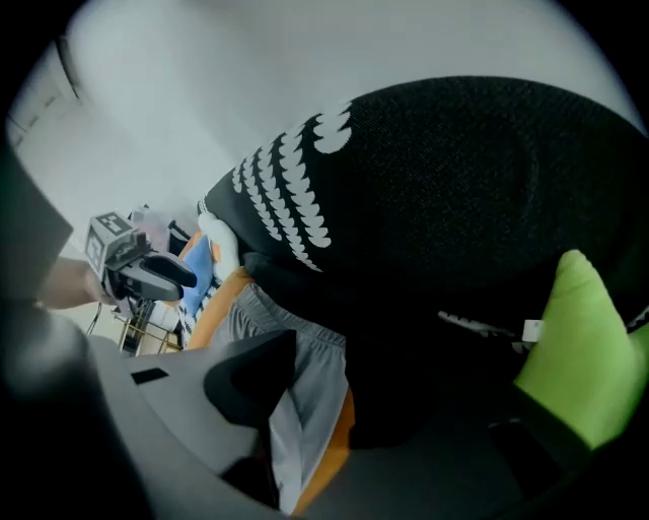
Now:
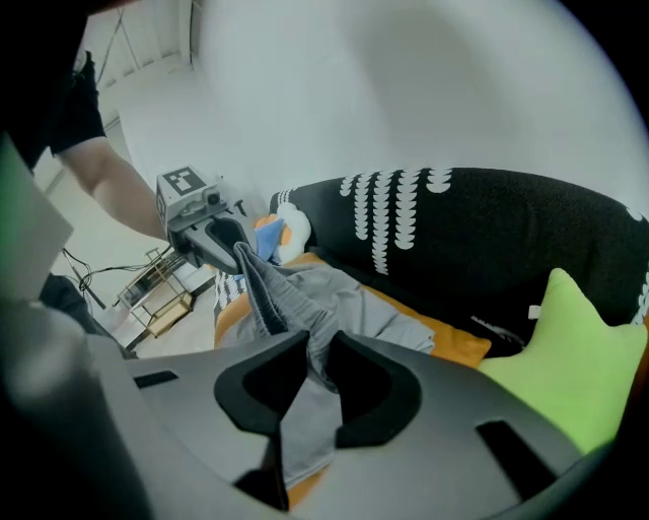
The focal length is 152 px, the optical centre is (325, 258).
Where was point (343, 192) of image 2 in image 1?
[236, 188]
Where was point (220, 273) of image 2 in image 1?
[181, 309]
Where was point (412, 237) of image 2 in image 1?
[325, 230]
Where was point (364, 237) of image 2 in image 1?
[279, 237]
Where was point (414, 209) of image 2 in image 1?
[311, 191]
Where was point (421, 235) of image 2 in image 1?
[335, 225]
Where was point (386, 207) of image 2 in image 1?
[280, 196]
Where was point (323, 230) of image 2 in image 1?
[247, 233]
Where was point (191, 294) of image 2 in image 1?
[174, 332]
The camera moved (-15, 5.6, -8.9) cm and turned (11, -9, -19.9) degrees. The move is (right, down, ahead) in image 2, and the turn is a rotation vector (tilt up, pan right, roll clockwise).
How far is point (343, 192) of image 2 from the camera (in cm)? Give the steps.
In image 1: (236, 188)
Lens distortion: too large to triangulate
Depth ≈ 44.9 cm
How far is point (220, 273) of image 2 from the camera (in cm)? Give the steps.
In image 1: (181, 309)
Lens distortion: too large to triangulate
Depth ≈ 86.8 cm
